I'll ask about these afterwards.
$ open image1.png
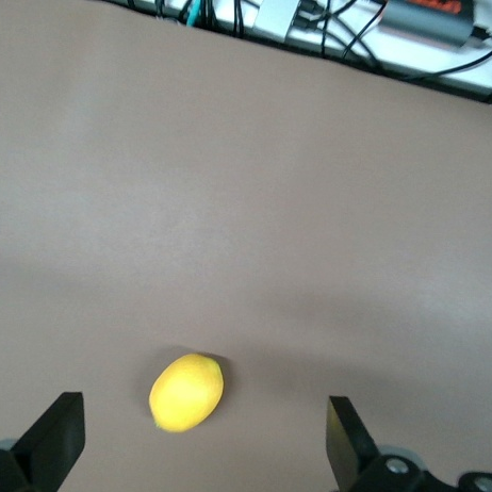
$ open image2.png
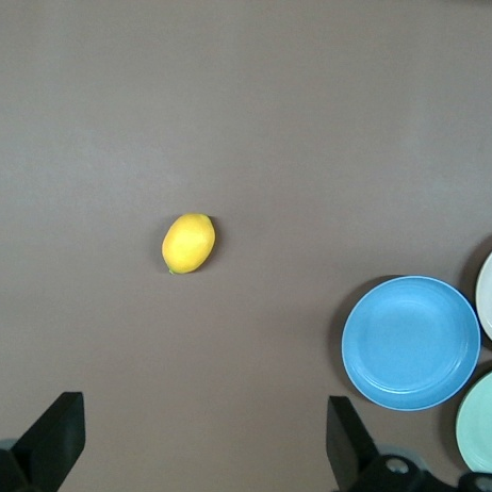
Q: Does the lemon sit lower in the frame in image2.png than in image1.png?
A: no
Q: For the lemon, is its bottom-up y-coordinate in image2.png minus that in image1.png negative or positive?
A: positive
